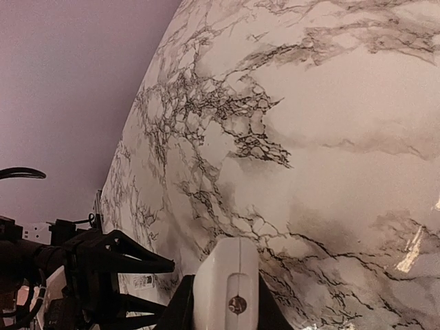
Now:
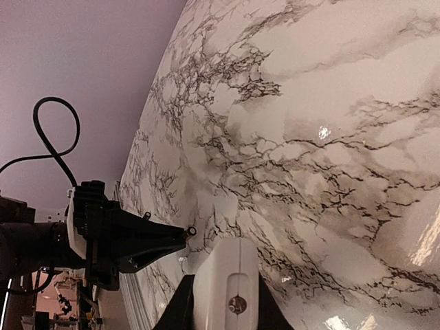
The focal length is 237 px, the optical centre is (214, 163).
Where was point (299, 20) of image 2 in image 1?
[322, 63]
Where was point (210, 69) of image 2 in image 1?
[201, 97]
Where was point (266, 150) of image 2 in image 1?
[264, 234]
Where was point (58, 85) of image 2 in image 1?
[38, 88]
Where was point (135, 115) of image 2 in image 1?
[118, 123]
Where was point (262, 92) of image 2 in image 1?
[265, 154]
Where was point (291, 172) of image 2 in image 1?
[292, 272]
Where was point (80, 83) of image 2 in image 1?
[61, 86]
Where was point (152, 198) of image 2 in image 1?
[133, 229]
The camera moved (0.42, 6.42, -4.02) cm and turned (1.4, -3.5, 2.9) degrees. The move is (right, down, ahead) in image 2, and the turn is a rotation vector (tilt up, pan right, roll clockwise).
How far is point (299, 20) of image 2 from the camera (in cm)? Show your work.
Same point in image 1: (322, 63)
Lens distortion: too large to triangulate
Depth ≈ 19.2 cm
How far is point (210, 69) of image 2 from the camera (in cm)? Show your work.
Same point in image 1: (201, 97)
Lens distortion: too large to triangulate
Depth ≈ 33.5 cm
